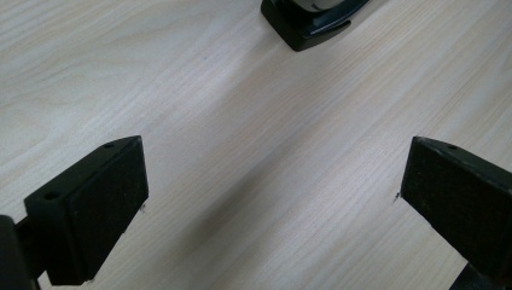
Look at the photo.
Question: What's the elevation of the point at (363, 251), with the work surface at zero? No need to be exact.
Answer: 0 millimetres

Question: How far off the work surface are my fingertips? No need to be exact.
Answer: 53 millimetres

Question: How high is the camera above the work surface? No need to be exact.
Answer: 160 millimetres

